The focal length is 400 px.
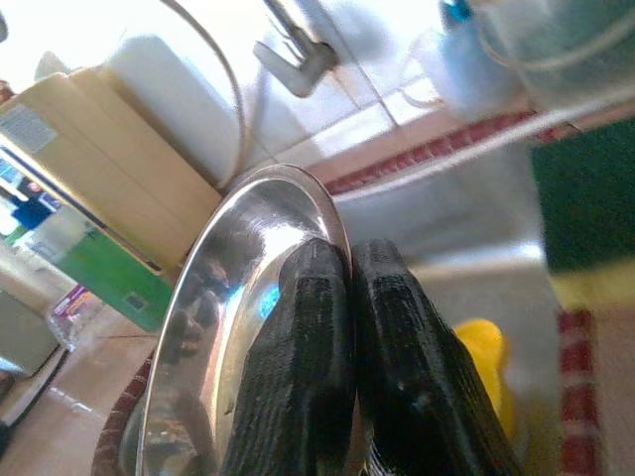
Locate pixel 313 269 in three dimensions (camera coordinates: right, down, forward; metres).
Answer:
(-0.001, 0.007, 0.078)

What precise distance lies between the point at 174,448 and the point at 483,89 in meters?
0.324

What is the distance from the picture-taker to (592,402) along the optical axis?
0.148 metres

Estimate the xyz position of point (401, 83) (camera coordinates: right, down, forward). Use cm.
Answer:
(8.5, -15.5, 40.8)

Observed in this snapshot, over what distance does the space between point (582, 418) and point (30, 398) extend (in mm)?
743

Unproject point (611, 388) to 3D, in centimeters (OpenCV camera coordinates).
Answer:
(10.8, 5.7, 14.7)

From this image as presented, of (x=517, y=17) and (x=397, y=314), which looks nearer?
(x=397, y=314)

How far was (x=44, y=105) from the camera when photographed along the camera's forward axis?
0.465 m

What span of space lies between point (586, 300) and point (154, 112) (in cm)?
58.3

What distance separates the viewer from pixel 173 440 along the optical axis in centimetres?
18.1

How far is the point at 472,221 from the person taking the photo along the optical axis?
1.261ft

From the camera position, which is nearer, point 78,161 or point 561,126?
point 561,126

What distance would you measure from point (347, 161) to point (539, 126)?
22.6 centimetres

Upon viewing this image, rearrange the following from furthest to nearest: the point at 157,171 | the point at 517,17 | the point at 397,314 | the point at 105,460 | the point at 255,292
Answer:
1. the point at 157,171
2. the point at 105,460
3. the point at 517,17
4. the point at 255,292
5. the point at 397,314

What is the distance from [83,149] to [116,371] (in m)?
0.272

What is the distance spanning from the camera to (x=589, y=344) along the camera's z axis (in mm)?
163

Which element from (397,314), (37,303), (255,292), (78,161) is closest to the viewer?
(397,314)

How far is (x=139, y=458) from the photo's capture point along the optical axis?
0.577 ft

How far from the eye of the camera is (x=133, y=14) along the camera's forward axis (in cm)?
47.6

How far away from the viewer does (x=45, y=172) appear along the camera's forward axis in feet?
1.496

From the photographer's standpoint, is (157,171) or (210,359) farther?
(157,171)

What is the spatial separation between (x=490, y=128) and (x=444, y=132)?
0.052 m

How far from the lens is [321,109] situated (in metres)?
0.467
